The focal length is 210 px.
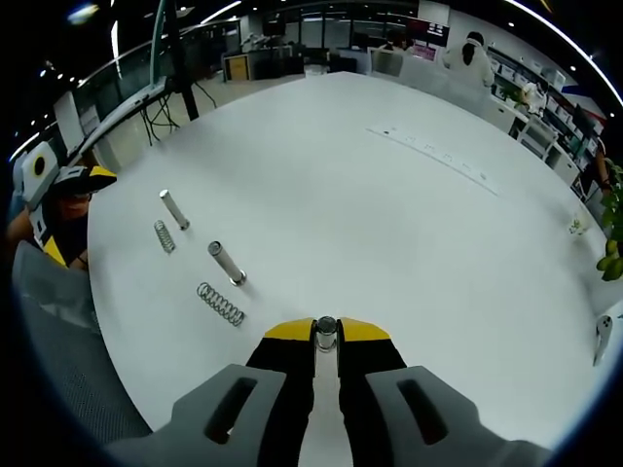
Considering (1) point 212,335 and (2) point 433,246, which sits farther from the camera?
(2) point 433,246

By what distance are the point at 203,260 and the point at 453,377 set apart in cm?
27.7

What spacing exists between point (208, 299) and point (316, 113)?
0.442 m

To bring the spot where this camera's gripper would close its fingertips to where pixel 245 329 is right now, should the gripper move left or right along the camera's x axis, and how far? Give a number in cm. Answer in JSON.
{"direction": "left", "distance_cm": 6.8}

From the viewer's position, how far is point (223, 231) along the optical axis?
0.221 m

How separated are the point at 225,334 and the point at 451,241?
0.262m

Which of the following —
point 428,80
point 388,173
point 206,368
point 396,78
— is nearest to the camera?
point 206,368

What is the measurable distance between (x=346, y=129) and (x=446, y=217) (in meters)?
0.256

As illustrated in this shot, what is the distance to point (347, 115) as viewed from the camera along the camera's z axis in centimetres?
42.7

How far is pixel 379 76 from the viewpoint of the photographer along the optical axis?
0.829 m

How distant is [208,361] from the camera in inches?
5.29

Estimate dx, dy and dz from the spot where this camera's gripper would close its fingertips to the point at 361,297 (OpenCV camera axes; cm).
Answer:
(3.4, -0.1, 5.1)

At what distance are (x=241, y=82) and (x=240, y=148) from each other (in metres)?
5.627

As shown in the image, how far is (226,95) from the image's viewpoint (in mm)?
3268

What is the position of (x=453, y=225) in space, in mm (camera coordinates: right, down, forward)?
(174, -6, 229)

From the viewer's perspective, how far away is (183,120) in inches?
86.75

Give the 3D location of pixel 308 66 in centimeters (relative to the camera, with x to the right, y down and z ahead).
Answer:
(-27.6, -390.1, 379.1)

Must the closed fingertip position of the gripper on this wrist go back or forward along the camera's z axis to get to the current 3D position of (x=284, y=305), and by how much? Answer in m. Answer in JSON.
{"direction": "forward", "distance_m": 0.047}

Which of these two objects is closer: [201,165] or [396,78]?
[201,165]

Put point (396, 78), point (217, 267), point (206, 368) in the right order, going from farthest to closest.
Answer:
point (396, 78) → point (217, 267) → point (206, 368)

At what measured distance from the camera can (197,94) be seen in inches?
137.44

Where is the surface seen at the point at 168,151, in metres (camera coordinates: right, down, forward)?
(-0.350, -0.183, 0.359)

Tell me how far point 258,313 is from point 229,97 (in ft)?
14.077

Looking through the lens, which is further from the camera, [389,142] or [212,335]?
[389,142]

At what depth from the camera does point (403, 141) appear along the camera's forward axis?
0.356m

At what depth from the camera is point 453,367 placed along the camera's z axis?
0.417 ft

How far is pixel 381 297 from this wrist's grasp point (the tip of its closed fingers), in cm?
7.2
